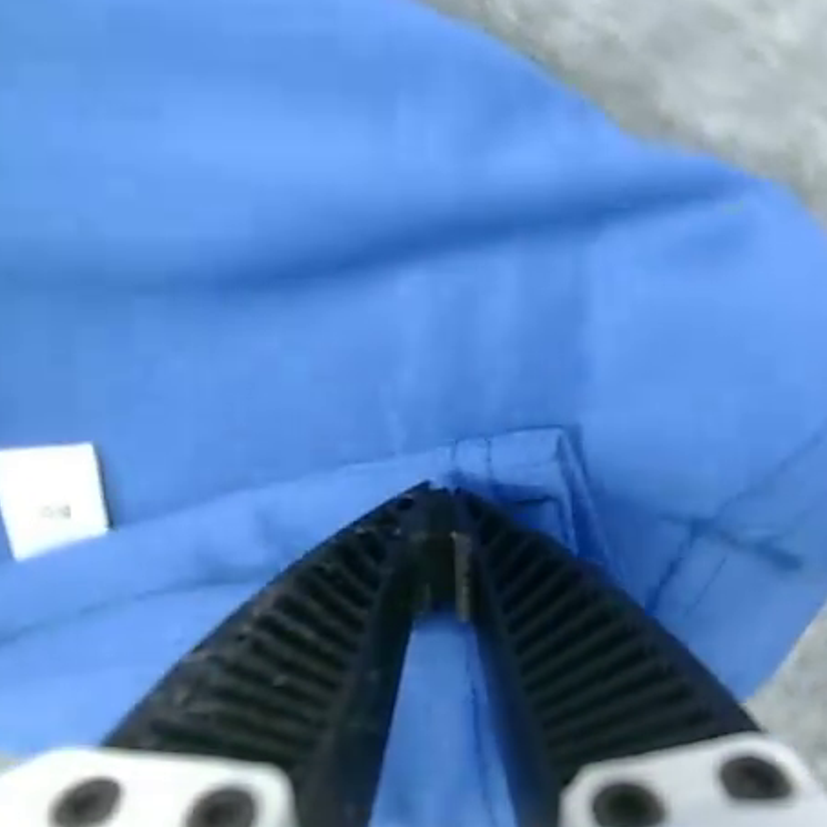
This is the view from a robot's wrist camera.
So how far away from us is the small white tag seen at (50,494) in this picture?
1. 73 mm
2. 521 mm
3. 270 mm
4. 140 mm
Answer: 4
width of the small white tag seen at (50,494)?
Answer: 18 mm
